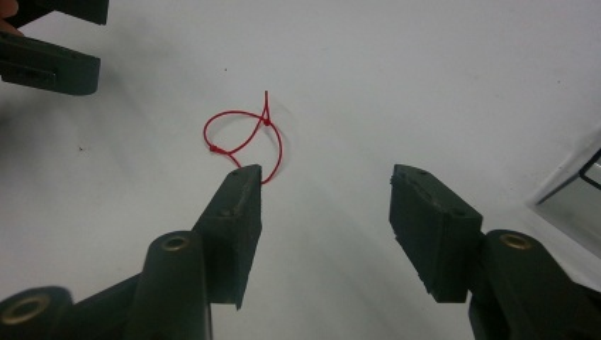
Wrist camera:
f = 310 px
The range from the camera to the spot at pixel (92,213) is 19.1cm.
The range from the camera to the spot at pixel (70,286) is 17.0cm.
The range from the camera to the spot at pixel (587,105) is 17.8cm.
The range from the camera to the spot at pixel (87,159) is 21.2cm.
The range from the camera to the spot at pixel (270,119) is 20.6cm.
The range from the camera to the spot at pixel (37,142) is 22.7cm.
